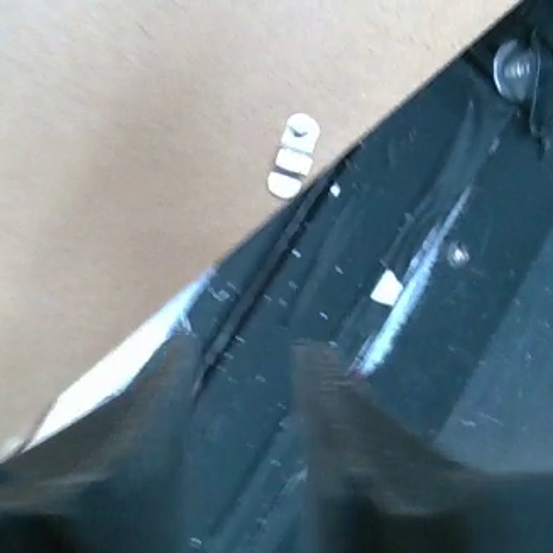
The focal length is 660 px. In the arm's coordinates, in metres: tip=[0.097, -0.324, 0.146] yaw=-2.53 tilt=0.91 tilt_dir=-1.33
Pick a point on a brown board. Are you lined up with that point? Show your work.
Brown board: at (21, 82)
Spot straight below the gripper: (124, 308)
Offset right in the image ≈ -0.045 m
Offset up in the image ≈ 0.065 m
Image right, in the arm's axes = (cos(yaw), sin(yaw)) = (cos(-2.53), sin(-2.53)) = (-0.819, -0.574)
Image up, in the arm's axes = (-sin(yaw), cos(yaw)) = (0.574, -0.819)
Move = offset right * image right + offset up * image up = -0.045 * (-0.819, -0.574) + 0.065 * (0.574, -0.819) = (0.074, -0.027) m
Target = tip + move = (0.097, -0.324) + (0.074, -0.027) = (0.171, -0.351) m
Length of the move = sqrt(0.074^2 + (-0.027)^2) = 0.079 m
Lined up (within 0.02 m)? 0.079 >= 0.02, so no
